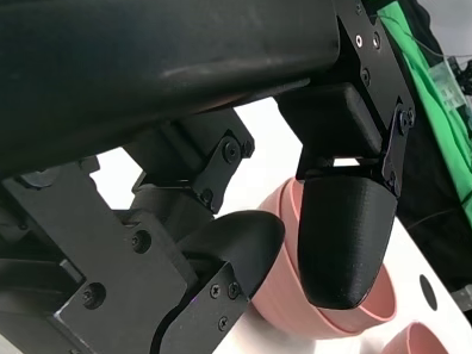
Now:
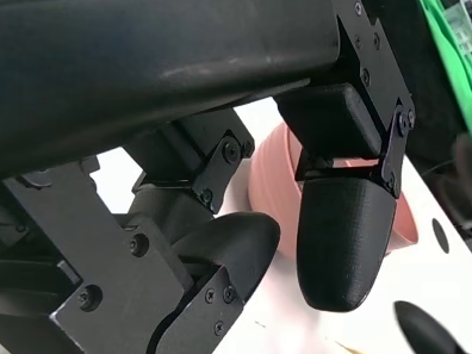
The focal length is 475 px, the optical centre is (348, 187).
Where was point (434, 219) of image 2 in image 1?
[421, 275]
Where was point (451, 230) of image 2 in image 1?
[438, 285]
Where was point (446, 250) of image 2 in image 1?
[434, 307]
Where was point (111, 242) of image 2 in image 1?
on the gripper
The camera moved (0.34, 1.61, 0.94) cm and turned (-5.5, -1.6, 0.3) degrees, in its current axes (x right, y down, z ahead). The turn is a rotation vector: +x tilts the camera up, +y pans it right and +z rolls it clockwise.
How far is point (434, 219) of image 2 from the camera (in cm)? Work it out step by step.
In image 1: (421, 275)
Lens distortion: small
Without the rotation = (421, 275) rotated by (5.5, 1.6, -0.3) degrees = (434, 228)
Disparity in y = 228 - 219 = 9 px, too small to triangulate
Estimated depth: about 74.7 cm
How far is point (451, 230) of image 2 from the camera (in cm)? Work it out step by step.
In image 1: (438, 285)
Lens distortion: small
Without the rotation = (438, 285) rotated by (5.5, 1.6, -0.3) degrees = (451, 238)
Disparity in y = 238 - 230 = 8 px, too small to triangulate
Estimated depth: about 81.3 cm
